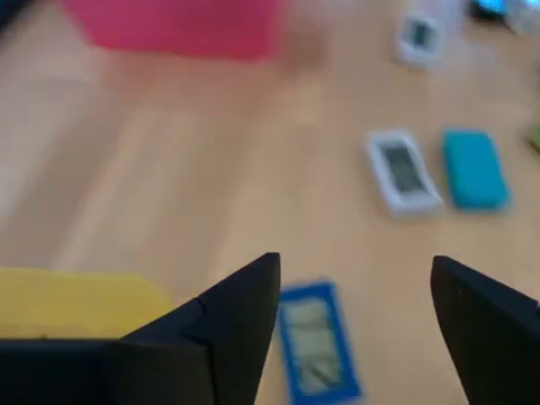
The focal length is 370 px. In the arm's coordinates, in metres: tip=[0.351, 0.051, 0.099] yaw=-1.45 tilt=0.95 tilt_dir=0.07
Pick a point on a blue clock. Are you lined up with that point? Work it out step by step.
Blue clock: at (315, 348)
Going straight down, the gripper lands at: (328, 347)
Offset right in the picture ≈ -0.007 m
Offset up in the picture ≈ 0.000 m
Picture right, in the arm's axes = (cos(yaw), sin(yaw)) = (cos(-1.45), sin(-1.45)) = (0.121, -0.993)
Picture up, in the arm's axes = (-sin(yaw), cos(yaw)) = (0.993, 0.121)
Move = offset right × picture right + offset up × picture up = -0.007 × (0.121, -0.993) + 0.000 × (0.993, 0.121) = (-0.001, 0.007) m
New position = tip + move = (0.351, 0.051) + (-0.001, 0.007) = (0.350, 0.058) m
Length of the move = √((-0.001)² + 0.007²) = 0.007 m
Lined up (within 0.02 m)? 0.007 < 0.02, so yes
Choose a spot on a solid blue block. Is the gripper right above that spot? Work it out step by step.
Solid blue block: at (478, 185)
Going straight down, the gripper lands at: (328, 347)
Offset right in the picture ≈ 0.102 m
Offset up in the picture ≈ 0.103 m
Picture right, in the arm's axes = (cos(yaw), sin(yaw)) = (cos(-1.45), sin(-1.45)) = (0.121, -0.993)
Picture up, in the arm's axes = (-sin(yaw), cos(yaw)) = (0.993, 0.121)
Move = offset right × picture right + offset up × picture up = 0.102 × (0.121, -0.993) + 0.103 × (0.993, 0.121) = (0.115, -0.089) m
New position = tip + move = (0.351, 0.051) + (0.115, -0.089) = (0.466, -0.038) m
Length of the move = √(0.115² + (-0.089)²) = 0.145 m
Lined up (within 0.02 m)? 0.145 ≥ 0.02, so no
